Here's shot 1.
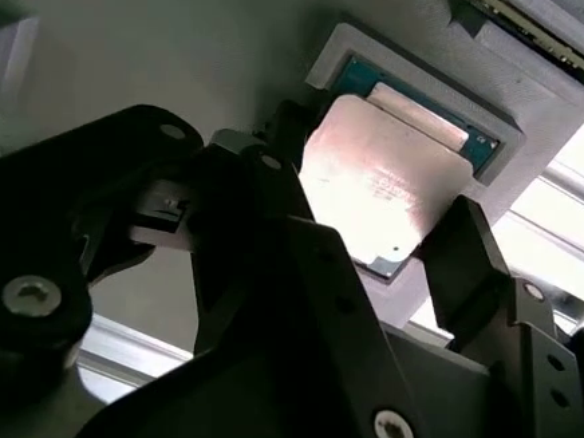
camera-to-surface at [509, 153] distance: 5 inches
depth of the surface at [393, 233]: 6 inches
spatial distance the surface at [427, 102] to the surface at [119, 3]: 3 inches
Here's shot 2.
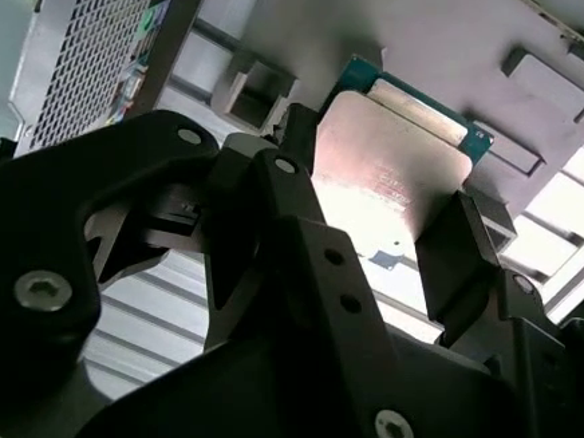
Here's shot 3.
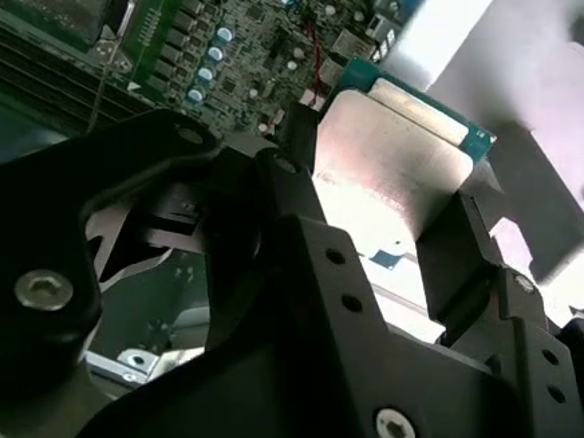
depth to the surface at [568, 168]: 13 inches
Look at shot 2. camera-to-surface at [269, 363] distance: 3 inches
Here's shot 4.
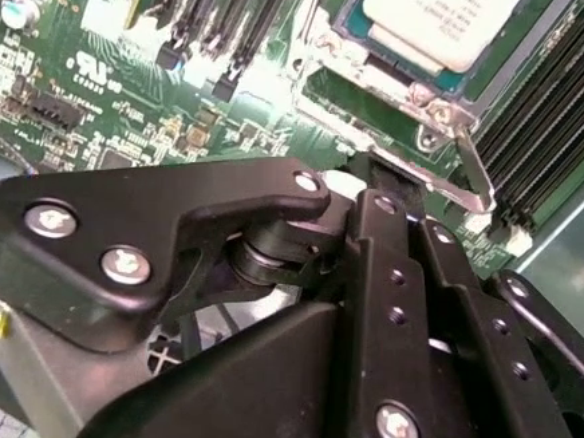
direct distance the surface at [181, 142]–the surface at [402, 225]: 5 inches
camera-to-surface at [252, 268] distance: 5 inches
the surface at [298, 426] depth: 3 inches
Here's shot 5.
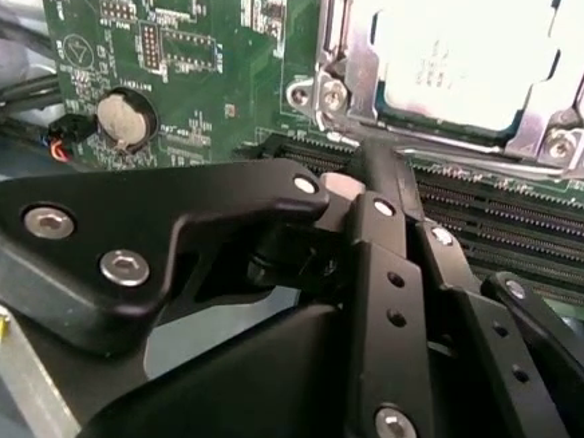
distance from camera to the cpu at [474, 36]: 5 inches
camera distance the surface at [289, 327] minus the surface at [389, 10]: -2 inches
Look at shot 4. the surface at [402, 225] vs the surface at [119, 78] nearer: The surface at [402, 225]
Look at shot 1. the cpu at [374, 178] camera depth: 6 inches
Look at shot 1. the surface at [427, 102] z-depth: 5 inches
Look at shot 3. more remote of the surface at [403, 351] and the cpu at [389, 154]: The cpu at [389, 154]
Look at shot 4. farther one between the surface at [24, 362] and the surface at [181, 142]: The surface at [181, 142]
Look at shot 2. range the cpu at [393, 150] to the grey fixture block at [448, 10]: 7 inches
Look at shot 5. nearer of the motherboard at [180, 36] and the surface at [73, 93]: The motherboard at [180, 36]
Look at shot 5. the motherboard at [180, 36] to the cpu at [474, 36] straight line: 4 inches
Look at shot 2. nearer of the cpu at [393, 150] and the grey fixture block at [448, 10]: The cpu
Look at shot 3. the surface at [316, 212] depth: 4 inches
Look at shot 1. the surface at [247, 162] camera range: 4 inches
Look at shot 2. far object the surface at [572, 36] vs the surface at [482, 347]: The surface at [572, 36]
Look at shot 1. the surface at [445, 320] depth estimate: 5 inches
